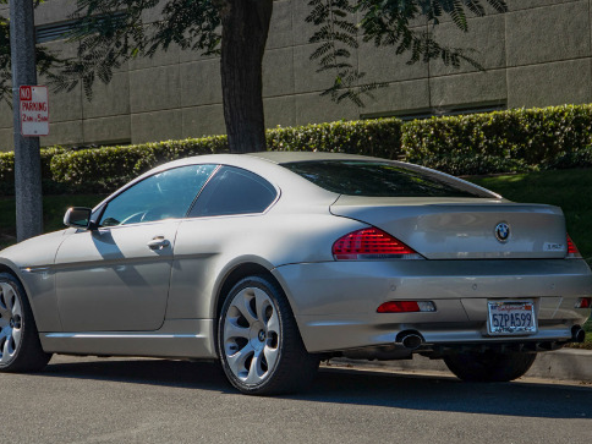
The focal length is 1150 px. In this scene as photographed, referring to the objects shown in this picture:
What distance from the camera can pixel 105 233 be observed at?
26.0 feet

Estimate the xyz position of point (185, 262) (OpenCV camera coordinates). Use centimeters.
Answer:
(-69, 25, 718)

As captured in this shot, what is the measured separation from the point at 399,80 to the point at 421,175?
15.1m

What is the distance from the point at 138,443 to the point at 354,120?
17564 millimetres

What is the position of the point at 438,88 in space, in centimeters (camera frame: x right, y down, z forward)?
(271, -253, 2186)

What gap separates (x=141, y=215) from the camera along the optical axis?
7886 millimetres

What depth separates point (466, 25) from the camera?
34.7 feet

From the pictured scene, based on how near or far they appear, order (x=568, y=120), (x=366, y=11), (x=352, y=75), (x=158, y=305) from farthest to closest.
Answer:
(x=568, y=120)
(x=352, y=75)
(x=366, y=11)
(x=158, y=305)

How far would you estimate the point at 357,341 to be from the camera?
20.6ft

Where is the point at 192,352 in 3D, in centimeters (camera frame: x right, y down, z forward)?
(-64, 81, 716)

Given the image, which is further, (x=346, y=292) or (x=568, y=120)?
(x=568, y=120)

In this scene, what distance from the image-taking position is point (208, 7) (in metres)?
14.7

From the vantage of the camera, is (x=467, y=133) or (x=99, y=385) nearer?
(x=99, y=385)

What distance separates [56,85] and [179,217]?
8663mm

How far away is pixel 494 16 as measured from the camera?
21.1m

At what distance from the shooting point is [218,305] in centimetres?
701

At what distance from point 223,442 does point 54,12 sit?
2478 cm

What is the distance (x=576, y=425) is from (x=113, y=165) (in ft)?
67.4

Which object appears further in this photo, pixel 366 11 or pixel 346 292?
pixel 366 11

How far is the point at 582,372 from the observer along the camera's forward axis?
24.8 ft

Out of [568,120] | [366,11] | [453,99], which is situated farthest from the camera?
[453,99]

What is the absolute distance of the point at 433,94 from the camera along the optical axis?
72.0ft

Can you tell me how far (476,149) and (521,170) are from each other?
1502 mm
